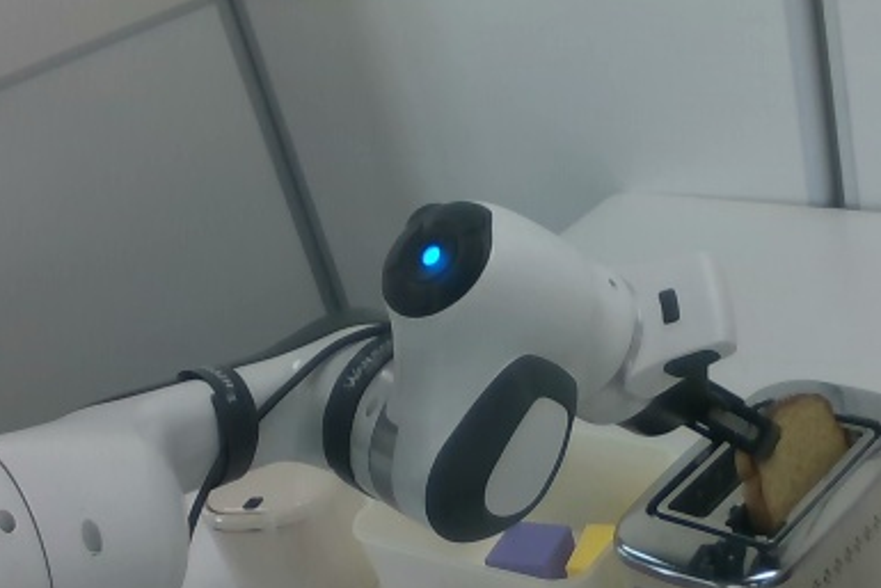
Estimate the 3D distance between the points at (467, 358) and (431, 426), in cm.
4.2
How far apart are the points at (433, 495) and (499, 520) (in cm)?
4.3
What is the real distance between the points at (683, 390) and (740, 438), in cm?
5.8
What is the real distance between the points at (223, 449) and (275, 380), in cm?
5.1
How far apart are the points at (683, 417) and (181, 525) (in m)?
0.36
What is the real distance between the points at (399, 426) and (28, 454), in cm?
21.1
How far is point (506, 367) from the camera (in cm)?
73.5
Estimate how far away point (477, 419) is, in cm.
73.2
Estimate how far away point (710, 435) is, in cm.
92.9
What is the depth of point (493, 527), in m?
0.77
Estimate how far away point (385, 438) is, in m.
0.75
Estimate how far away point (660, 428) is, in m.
0.88
